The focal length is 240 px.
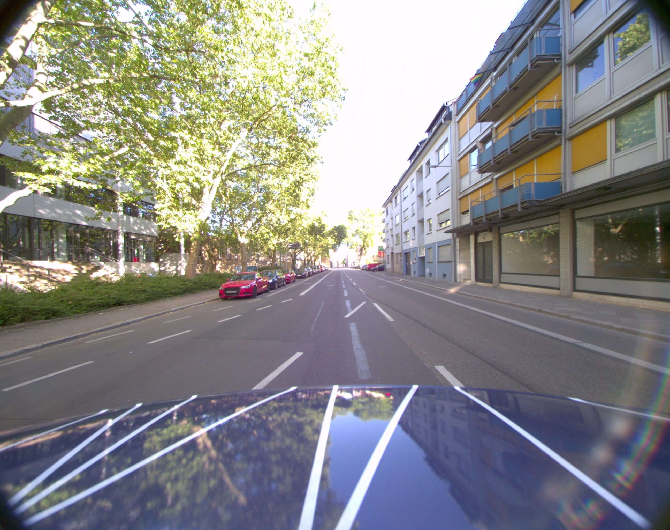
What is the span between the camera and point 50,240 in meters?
18.7

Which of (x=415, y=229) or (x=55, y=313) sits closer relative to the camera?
(x=55, y=313)

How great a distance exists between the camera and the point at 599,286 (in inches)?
315

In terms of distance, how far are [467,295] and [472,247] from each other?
4.92 m

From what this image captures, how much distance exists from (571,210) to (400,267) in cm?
2598

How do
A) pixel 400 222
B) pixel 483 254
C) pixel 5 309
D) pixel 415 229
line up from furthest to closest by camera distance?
pixel 400 222 > pixel 415 229 > pixel 483 254 > pixel 5 309

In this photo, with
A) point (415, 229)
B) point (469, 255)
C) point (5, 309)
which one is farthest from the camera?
point (415, 229)

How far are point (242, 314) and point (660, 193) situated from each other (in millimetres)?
13083

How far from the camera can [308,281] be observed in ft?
82.4

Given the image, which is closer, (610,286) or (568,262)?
(610,286)

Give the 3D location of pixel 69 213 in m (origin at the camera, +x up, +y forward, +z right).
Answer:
(4.29, 18.79, -21.31)

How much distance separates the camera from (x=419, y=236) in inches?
1016

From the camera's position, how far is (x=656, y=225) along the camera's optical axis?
499 inches

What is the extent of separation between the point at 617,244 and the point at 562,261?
7366 mm

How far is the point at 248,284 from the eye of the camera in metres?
12.4

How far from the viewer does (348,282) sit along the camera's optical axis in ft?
70.5

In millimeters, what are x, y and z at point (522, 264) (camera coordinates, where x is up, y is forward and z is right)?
(188, 12745, 10083)

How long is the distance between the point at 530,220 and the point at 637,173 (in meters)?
3.84

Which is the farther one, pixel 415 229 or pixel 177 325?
pixel 415 229

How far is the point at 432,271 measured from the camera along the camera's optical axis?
22010 mm

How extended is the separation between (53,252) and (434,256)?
30.7m

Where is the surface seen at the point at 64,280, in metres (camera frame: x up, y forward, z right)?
(-0.74, 13.17, -15.20)

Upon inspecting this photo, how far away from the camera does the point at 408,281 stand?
2200 centimetres
